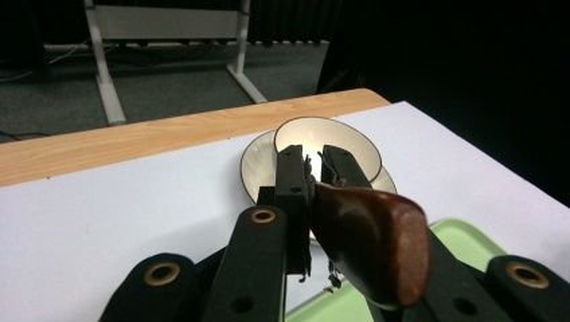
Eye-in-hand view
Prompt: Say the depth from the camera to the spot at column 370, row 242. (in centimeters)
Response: 5.8 cm

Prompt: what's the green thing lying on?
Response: the white table covering

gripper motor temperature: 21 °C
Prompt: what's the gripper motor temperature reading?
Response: 21 °C

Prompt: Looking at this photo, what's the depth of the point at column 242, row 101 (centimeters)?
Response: 168.6 cm

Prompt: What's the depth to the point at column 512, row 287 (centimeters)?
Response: 5.4 cm

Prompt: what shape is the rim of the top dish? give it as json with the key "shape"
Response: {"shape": "round"}

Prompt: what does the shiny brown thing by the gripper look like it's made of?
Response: dark polished wood

